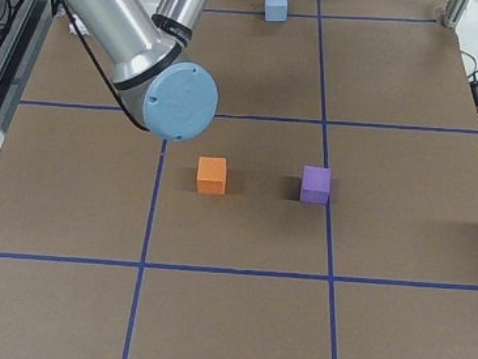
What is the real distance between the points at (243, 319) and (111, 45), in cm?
60.1
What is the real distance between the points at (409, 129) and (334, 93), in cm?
21.2
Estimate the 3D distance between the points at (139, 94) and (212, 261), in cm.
47.4
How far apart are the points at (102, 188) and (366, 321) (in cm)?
64.0
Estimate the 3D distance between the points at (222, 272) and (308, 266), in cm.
18.3
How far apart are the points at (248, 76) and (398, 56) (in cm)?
43.8
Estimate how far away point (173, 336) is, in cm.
93.9
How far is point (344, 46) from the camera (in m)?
1.39
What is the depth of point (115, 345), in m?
0.93
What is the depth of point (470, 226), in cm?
107.0
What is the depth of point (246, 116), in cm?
124.5
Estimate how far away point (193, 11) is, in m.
0.85
